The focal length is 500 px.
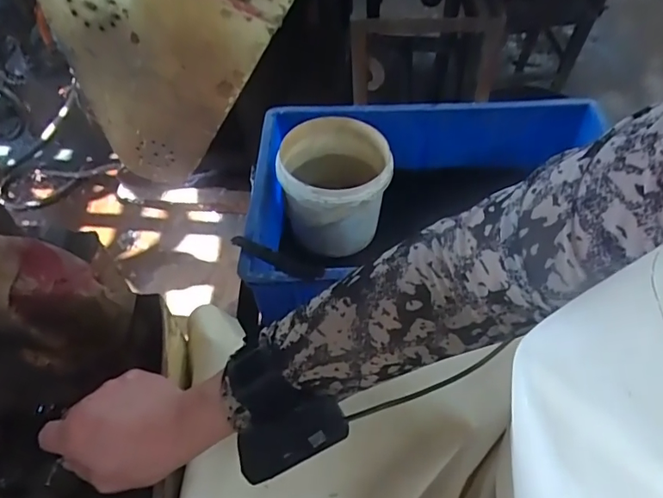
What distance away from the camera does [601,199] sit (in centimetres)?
23.3

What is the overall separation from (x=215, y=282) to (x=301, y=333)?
1.258 metres

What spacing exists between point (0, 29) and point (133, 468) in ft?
6.374

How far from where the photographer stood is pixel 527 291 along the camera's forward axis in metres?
0.268

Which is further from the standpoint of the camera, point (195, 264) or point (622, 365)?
point (195, 264)

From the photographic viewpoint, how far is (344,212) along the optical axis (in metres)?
0.674

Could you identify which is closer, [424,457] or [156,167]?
[424,457]

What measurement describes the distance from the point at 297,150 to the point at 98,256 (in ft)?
1.161

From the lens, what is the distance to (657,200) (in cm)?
21.3

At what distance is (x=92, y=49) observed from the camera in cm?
123.2

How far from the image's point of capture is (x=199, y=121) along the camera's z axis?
1388 mm

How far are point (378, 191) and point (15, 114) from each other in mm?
568

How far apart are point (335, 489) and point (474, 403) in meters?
0.131

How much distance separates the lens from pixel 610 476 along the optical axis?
180 mm

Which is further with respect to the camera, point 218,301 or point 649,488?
point 218,301

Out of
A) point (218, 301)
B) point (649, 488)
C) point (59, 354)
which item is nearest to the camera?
point (649, 488)

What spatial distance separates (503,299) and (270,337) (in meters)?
0.163

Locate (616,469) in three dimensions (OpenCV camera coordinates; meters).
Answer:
(0.101, 0.078, 0.179)

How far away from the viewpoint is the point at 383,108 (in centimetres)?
79.8

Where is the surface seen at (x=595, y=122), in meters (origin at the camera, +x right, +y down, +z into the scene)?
(0.412, -0.197, 0.785)

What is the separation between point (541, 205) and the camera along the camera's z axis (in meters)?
0.259

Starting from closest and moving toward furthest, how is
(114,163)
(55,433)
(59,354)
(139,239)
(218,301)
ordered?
1. (55,433)
2. (59,354)
3. (218,301)
4. (139,239)
5. (114,163)

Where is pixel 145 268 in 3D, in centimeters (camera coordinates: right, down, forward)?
(-59.5, 6.2, 160.4)
